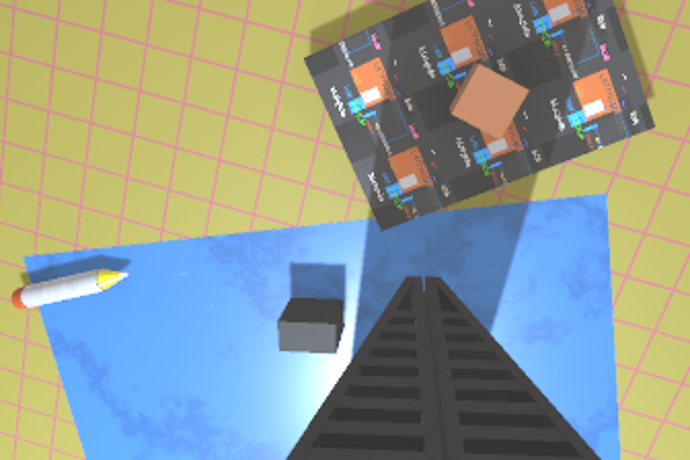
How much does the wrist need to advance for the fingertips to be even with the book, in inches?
roughly 7.0 in
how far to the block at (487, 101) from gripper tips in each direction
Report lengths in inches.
right: 1.6 in, up: 1.0 in, forward: 5.7 in
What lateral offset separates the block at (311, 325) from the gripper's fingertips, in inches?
left: 2.3 in
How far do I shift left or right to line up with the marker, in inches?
left: 9.5 in
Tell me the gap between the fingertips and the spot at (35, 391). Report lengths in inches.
roughly 16.2 in
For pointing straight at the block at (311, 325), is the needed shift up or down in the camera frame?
down
